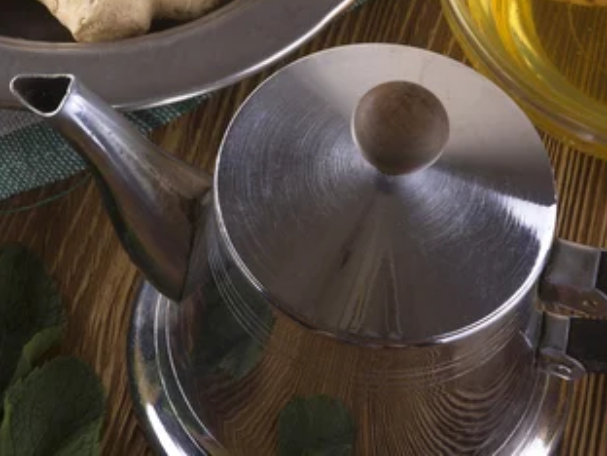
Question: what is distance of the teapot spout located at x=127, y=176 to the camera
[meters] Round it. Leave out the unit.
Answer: 0.44

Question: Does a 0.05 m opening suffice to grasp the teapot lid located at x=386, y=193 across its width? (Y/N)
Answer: N

